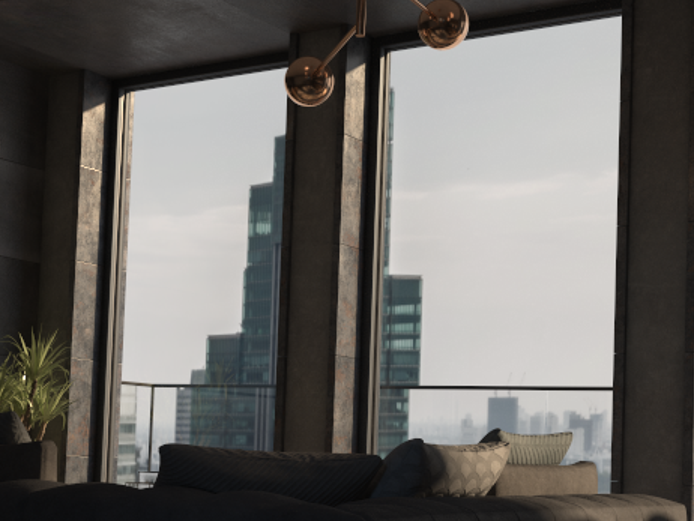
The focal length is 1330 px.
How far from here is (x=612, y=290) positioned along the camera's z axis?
6.64 metres

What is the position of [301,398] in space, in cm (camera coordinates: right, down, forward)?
(-25, 75, 718)

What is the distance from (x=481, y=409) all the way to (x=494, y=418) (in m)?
0.09

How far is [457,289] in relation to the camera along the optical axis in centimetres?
708

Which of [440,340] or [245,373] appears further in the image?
[245,373]

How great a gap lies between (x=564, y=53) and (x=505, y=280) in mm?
1192

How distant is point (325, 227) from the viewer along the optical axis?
725cm

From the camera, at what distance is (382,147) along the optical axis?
293 inches

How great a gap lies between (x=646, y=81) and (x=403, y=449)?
3830 millimetres

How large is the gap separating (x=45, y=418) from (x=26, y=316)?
36.9 inches

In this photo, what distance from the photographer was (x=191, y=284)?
8.02 m

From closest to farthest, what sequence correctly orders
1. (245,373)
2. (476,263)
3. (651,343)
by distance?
(651,343)
(476,263)
(245,373)

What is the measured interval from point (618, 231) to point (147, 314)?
3130mm

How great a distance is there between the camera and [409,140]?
24.2 ft

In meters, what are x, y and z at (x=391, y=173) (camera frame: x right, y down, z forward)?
(0.24, -0.47, 7.39)

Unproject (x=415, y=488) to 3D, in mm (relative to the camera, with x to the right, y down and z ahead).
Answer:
(158, 529, 3048)

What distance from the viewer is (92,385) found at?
26.9ft

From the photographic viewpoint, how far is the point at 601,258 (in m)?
6.69

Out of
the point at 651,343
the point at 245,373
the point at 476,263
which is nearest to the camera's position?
the point at 651,343

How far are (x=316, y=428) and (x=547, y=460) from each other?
320 centimetres

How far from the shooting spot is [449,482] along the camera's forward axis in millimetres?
3139

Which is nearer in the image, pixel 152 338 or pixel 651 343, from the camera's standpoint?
pixel 651 343
